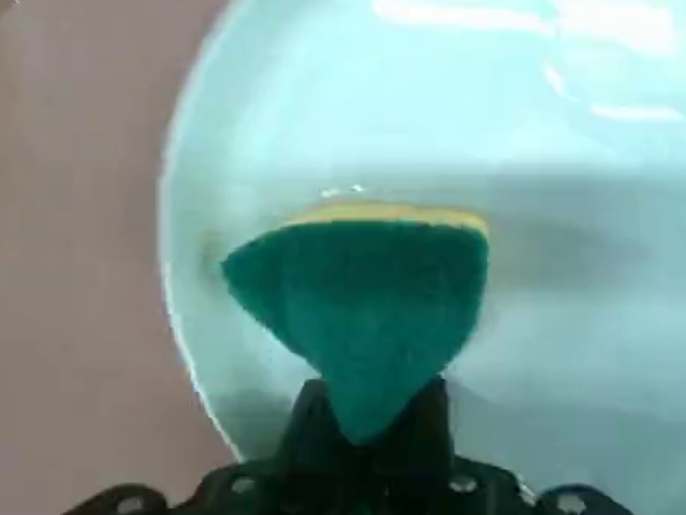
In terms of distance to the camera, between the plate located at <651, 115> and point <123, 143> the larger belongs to point <123, 143>.
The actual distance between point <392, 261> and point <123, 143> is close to 9 cm.
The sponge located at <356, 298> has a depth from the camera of 13 cm.
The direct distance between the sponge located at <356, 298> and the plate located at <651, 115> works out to 8 cm.
